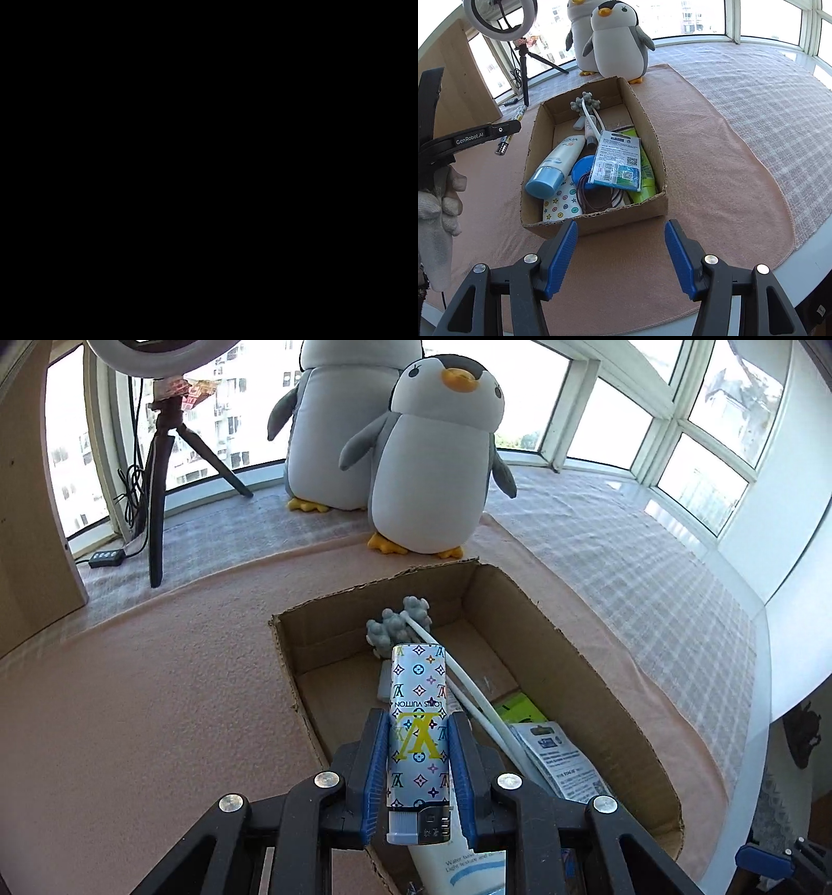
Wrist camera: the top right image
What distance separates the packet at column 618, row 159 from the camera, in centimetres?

approximately 22.8 centimetres

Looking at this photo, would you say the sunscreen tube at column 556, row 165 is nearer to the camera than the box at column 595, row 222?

nope

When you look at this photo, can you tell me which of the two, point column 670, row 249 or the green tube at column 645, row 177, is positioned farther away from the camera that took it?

the green tube at column 645, row 177

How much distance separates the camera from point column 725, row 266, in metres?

approximately 0.066 metres

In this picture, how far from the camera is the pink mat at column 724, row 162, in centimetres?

approximately 24.5 centimetres

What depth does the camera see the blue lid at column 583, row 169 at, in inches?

approximately 8.9 inches

